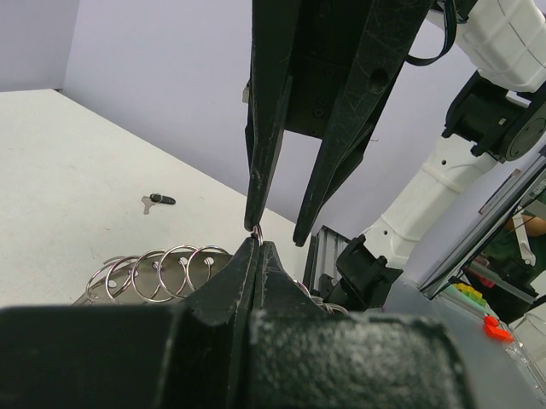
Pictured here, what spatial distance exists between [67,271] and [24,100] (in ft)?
1.57

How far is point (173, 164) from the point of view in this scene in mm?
753

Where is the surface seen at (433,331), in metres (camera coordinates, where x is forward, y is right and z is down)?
(0.032, 0.016, 0.012)

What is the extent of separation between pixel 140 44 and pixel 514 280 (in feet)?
4.77

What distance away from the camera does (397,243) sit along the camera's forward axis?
0.47 metres

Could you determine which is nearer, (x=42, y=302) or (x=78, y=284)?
(x=42, y=302)

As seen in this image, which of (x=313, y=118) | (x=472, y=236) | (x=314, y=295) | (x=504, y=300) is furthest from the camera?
(x=504, y=300)

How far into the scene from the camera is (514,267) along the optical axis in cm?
123.7

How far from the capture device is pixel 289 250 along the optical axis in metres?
0.68

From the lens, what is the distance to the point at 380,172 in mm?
762

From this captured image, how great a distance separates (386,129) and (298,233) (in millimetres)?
641

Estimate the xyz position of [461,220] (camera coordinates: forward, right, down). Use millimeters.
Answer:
(755, 433, 27)

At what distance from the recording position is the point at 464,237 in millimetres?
758

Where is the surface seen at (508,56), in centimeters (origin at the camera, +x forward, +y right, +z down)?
(31.7, 22.7, -14.5)

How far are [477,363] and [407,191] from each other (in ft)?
1.47

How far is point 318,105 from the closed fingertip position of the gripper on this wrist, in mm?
81

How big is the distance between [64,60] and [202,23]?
13.94 inches

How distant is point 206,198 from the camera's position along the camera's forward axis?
0.70m

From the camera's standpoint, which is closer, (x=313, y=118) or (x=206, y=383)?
(x=206, y=383)

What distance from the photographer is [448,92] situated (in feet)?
2.21

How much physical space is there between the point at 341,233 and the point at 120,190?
515 millimetres

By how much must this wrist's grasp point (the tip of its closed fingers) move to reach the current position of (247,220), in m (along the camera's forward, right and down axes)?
(0.010, -0.006, -0.011)

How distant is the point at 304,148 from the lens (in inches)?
30.30

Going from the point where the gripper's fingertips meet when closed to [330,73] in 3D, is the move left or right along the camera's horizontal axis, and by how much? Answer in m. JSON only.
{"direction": "right", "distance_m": 0.033}

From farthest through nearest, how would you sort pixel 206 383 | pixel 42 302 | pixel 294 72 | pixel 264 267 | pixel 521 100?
pixel 521 100, pixel 42 302, pixel 294 72, pixel 264 267, pixel 206 383

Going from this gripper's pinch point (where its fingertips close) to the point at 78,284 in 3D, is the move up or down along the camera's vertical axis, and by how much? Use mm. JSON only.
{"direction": "down", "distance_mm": 73}

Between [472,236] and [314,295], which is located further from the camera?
[472,236]
